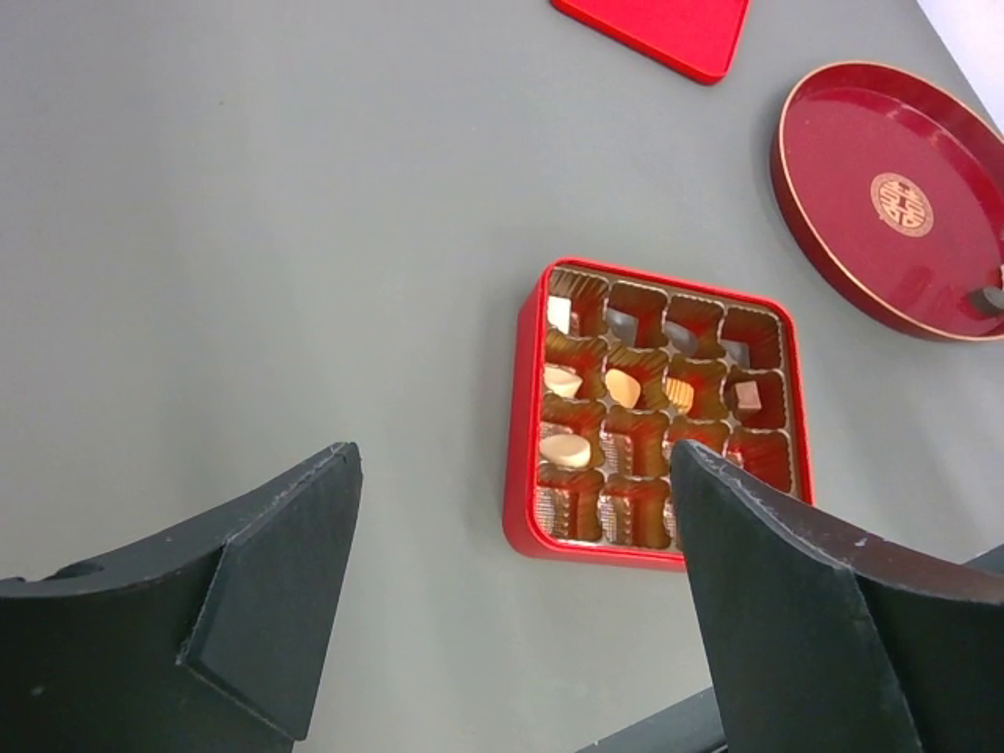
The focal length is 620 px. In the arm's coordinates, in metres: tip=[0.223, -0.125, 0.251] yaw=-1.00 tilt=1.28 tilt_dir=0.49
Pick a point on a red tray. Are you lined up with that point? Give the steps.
Red tray: at (604, 513)
Spot straight below the gripper: (414, 561)
Offset right in the picture ≈ 0.119 m
Offset up in the picture ≈ 0.033 m
Picture right, in the arm's axes = (cos(yaw), sin(yaw)) = (cos(-1.00), sin(-1.00)) = (0.540, -0.841)
Picture up, in the arm's axes = (-sin(yaw), cos(yaw)) = (0.841, 0.540)
Move = offset right × picture right + offset up × picture up = 0.119 × (0.540, -0.841) + 0.033 × (0.841, 0.540) = (0.092, -0.082) m
New position = tip + move = (0.223, -0.125) + (0.092, -0.082) = (0.315, -0.207) m
Length of the move = √(0.092² + (-0.082)²) = 0.123 m
Lined up (within 0.02 m)? 0.123 ≥ 0.02, so no
